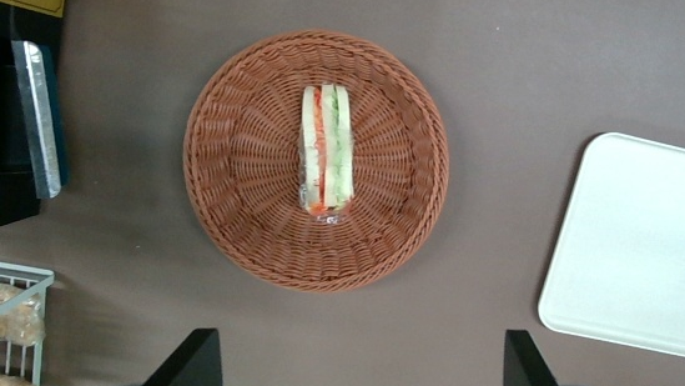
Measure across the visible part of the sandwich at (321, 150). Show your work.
True size: about 5.3 cm
Edges: (304, 151), (352, 150)
Apparent size = sqrt((352 - 304)^2 + (151 - 150)^2) = 48 px
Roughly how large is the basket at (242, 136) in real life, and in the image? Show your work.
True size: about 29.5 cm
Edges: (188, 128), (444, 193)
Apparent size = sqrt((444 - 188)^2 + (193 - 128)^2) = 264 px
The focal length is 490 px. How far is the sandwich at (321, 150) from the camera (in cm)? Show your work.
Distance = focal length * true size / apparent size = 490 * 5.3 / 48 = 54.1 cm
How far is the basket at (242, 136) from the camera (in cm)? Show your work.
Distance = focal length * true size / apparent size = 490 * 29.5 / 264 = 54.8 cm
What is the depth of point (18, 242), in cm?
60.6
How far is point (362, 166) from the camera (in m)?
0.581
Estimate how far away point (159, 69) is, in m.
0.568
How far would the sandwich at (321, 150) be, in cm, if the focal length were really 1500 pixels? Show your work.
Distance = focal length * true size / apparent size = 1500 * 5.3 / 48 = 165.6 cm
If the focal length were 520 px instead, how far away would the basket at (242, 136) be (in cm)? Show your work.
Distance = focal length * true size / apparent size = 520 * 29.5 / 264 = 58.1 cm
